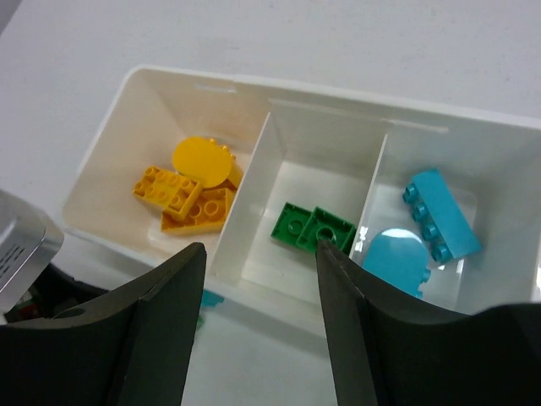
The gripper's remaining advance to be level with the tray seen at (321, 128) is 12 cm.
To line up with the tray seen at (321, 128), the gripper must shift right.
